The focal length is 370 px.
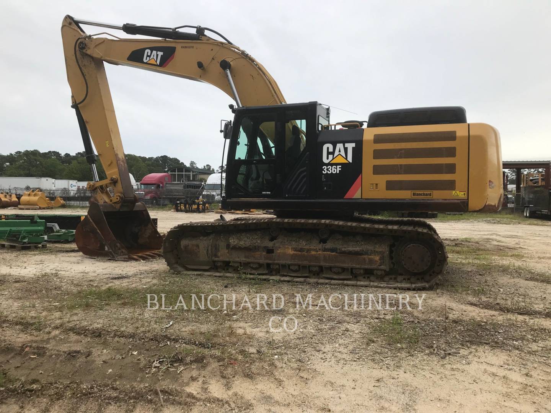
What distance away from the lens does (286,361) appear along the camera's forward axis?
3.28 m

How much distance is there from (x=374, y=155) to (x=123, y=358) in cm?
436

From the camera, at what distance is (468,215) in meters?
23.6

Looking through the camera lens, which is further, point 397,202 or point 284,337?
point 397,202

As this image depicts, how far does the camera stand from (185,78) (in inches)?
311

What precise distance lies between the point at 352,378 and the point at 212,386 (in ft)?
3.67

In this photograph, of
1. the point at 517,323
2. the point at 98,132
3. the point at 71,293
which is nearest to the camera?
the point at 517,323

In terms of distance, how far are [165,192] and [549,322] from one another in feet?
110

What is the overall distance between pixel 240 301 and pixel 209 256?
1773 millimetres

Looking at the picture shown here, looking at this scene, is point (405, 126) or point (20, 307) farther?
point (405, 126)

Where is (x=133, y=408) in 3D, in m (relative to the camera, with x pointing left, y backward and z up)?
(0.99, -2.60, -1.41)

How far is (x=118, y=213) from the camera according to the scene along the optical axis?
868cm

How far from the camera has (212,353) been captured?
134 inches

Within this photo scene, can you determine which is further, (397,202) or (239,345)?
(397,202)

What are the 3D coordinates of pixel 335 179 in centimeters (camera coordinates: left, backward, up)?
(-96, -598, 43)

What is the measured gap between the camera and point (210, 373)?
3.05 m

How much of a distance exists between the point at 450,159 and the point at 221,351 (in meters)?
4.23

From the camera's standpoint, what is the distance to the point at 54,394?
277 centimetres

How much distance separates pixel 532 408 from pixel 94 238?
7.92 metres

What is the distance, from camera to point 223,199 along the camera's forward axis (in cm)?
654

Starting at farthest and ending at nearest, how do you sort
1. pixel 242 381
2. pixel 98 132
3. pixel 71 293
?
pixel 98 132 → pixel 71 293 → pixel 242 381

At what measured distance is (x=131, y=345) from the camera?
356 centimetres

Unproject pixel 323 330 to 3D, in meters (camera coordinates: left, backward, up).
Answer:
(-0.52, -3.96, -1.32)
